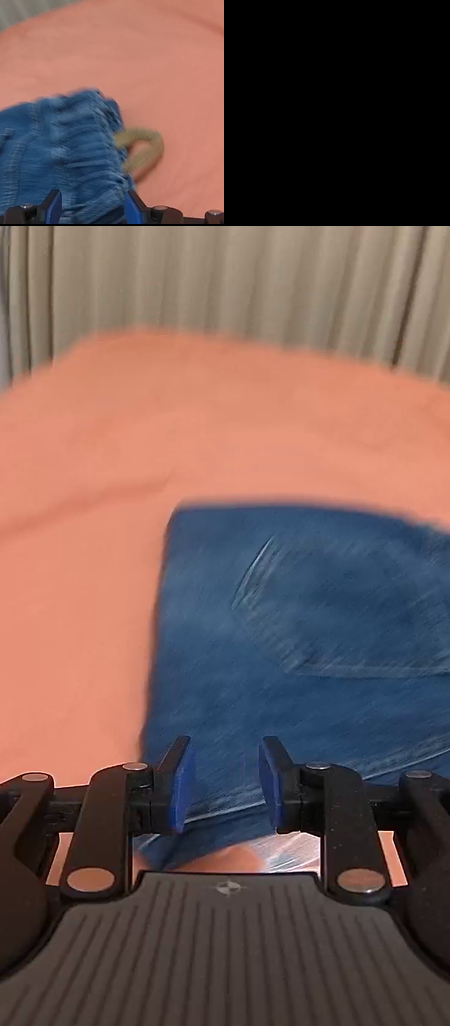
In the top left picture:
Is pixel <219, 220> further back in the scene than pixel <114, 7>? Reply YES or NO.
NO
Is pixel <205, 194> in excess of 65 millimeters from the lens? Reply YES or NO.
YES
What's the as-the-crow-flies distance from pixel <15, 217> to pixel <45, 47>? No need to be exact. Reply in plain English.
The distance is about 573 millimeters.
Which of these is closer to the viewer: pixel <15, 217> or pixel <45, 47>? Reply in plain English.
The nearer one is pixel <15, 217>.
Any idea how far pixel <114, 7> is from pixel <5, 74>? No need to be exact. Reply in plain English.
About 347 millimeters, straight-line.
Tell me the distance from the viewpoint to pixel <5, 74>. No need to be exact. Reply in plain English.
It's about 561 millimeters away.
